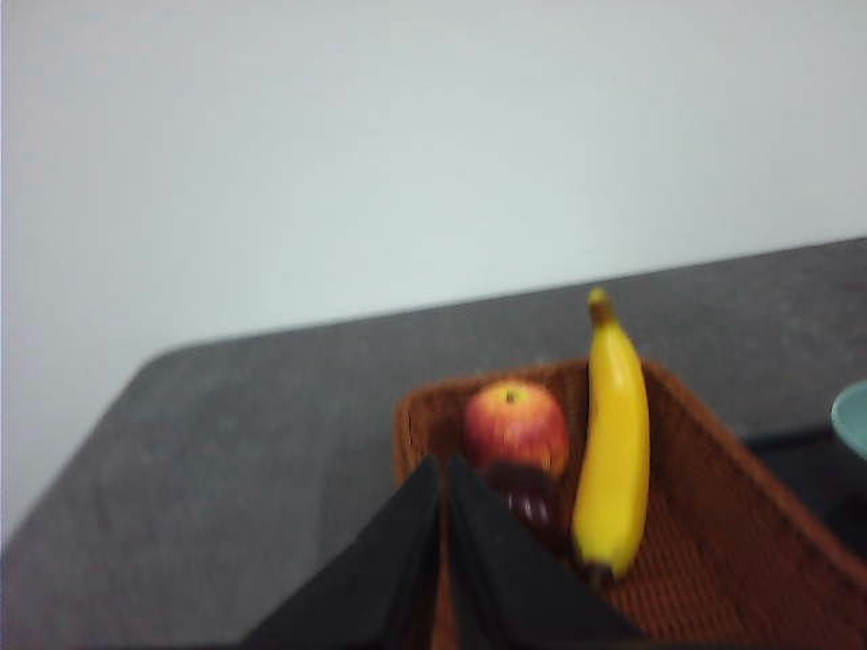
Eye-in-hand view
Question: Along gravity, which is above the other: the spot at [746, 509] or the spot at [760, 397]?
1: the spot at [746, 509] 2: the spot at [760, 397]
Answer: 1

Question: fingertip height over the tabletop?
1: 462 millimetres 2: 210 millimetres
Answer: 2

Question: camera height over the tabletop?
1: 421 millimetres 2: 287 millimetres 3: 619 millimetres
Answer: 2

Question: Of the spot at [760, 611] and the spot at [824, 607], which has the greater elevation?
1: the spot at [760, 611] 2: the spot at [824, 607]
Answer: 2

